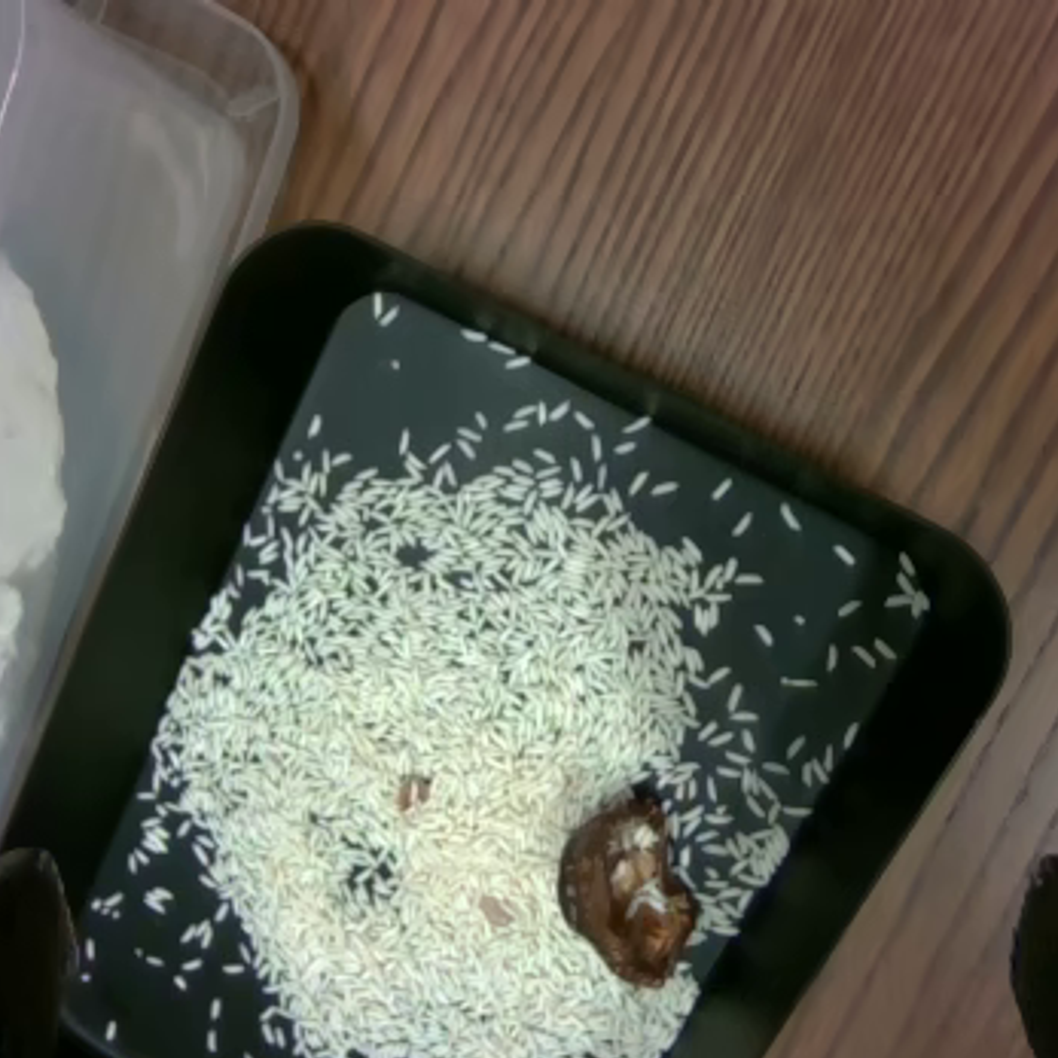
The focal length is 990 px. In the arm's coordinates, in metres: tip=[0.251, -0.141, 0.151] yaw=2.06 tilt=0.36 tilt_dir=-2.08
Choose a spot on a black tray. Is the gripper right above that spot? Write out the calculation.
Black tray: pixel (312, 291)
Spot straight below the gripper: (666, 605)
Gap right in the picture ≈ -0.087 m
Gap up in the picture ≈ 0.078 m
Picture right, in the arm's axes = (cos(yaw), sin(yaw)) = (cos(2.06), sin(2.06)) = (-0.470, 0.883)
Picture up, in the arm's axes = (-sin(yaw), cos(yaw)) = (-0.883, -0.470)
Move = gap right * picture right + gap up * picture up = -0.087 * (-0.470, 0.883) + 0.078 * (-0.883, -0.470) = (-0.028, -0.113) m
Goal = tip + move = (0.251, -0.141) + (-0.028, -0.113) = (0.223, -0.254) m
Distance to move = sqrt((-0.028)^2 + (-0.113)^2) = 0.116 m
Lined up (within 0.02 m)? 0.116 >= 0.02, so no
